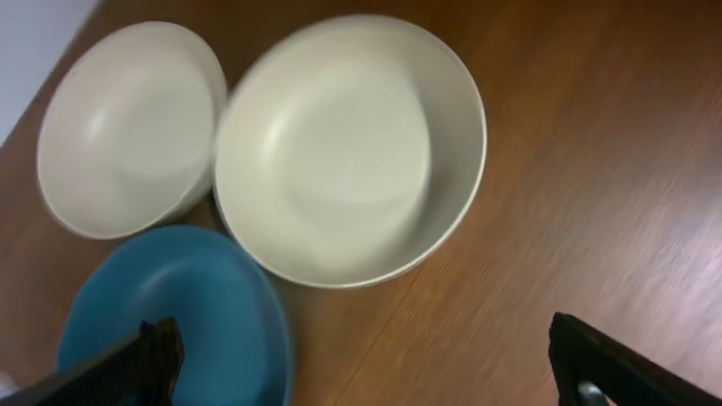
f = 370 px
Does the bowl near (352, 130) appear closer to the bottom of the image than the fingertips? No.
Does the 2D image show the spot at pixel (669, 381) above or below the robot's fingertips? Below.
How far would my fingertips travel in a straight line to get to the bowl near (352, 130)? 24cm.
